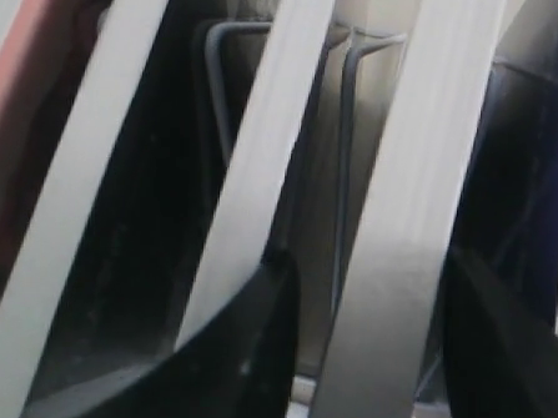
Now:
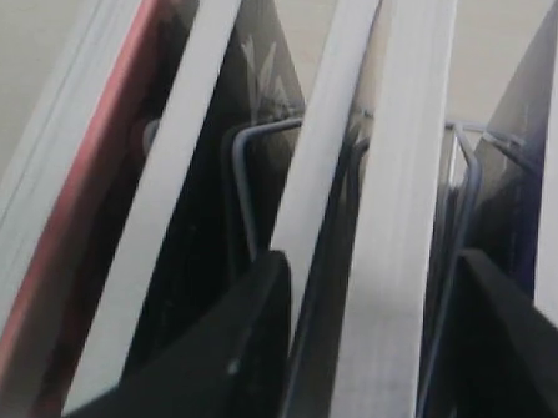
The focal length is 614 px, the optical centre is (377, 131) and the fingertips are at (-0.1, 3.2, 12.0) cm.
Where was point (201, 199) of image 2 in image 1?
[163, 102]
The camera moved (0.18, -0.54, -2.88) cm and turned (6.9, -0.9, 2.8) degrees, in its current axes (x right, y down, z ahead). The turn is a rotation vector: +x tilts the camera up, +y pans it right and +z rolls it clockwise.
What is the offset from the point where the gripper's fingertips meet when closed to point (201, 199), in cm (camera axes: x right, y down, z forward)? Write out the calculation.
Same point in image 1: (163, 102)
Lens distortion: small
Without the rotation = (163, 102) rotated by (-6.9, 0.9, -2.8) degrees = (174, 186)
Parallax in x = 174 - 201 = -27 px
Pixels from centre = 174 - 377 = -203 px
Depth = (focal length · move right - pixels from centre · move ahead) / parallax = (614 · 0.18 - (-203) · (-2.88)) / (-27) = (110.52 - 584.64) / (-27) = -474.12 / (-27) = 17.6 cm
Right of the camera = (x - centre x) · depth / focal length = (201 - 377) · 17.6 / 614 = -5.0 cm
Down from the camera = (y - centre y) · depth / focal length = (199 - 131) · 17.6 / 614 = 1.9 cm
From the fingertips = (right, down, depth) - fingertips = (-5.0, 1.9, 17.6) - (-0.1, 3.2, 12.0) = (-4.9, -1.3, 5.6) cm
Would closing now pinch that exact spot? no
